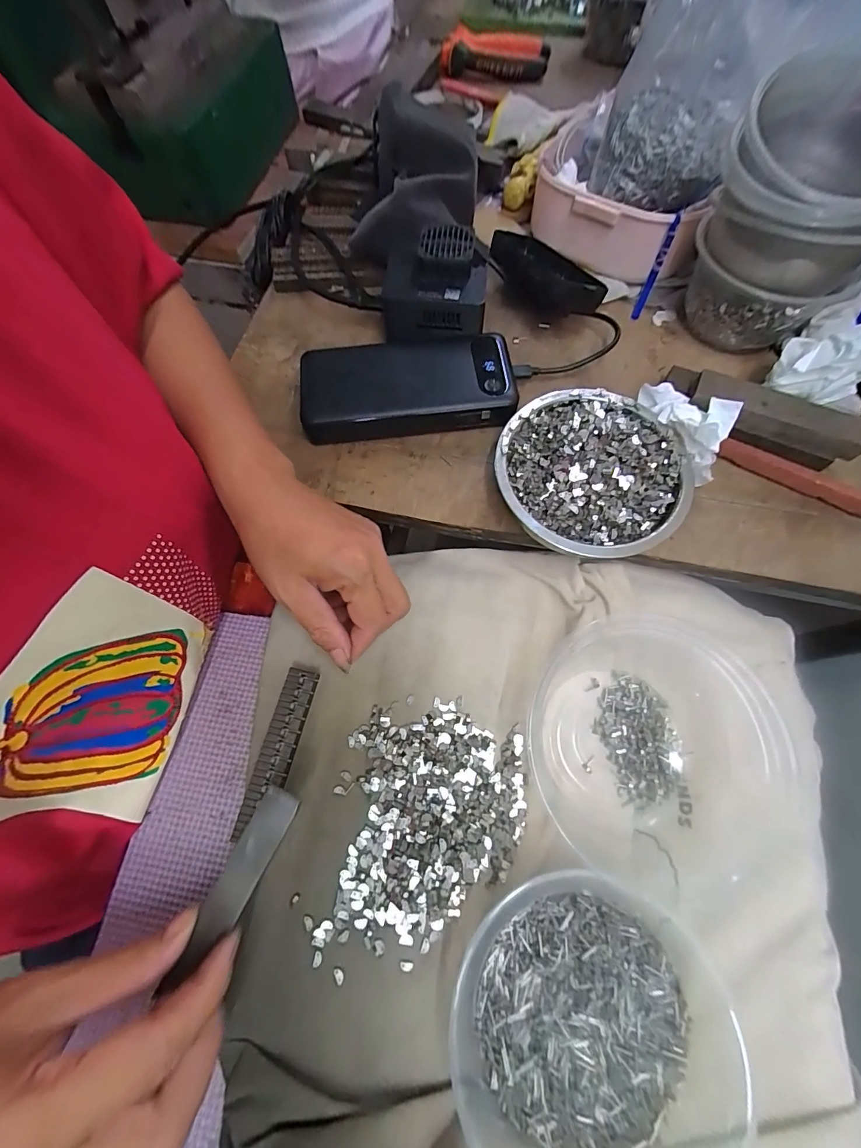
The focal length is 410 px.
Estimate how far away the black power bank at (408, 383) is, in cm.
30.7
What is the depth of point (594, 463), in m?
0.260
